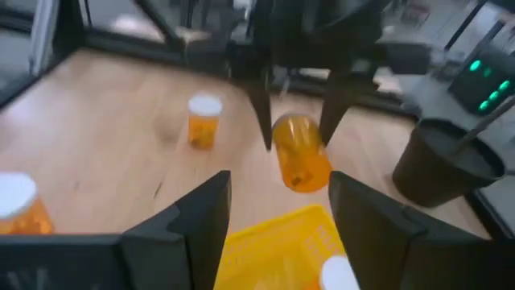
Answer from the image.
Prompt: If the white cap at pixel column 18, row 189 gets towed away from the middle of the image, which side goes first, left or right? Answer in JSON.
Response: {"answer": "left"}

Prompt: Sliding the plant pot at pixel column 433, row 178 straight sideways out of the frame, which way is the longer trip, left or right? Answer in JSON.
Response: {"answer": "left"}

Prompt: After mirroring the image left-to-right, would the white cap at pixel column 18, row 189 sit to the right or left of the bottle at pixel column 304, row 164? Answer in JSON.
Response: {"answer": "right"}

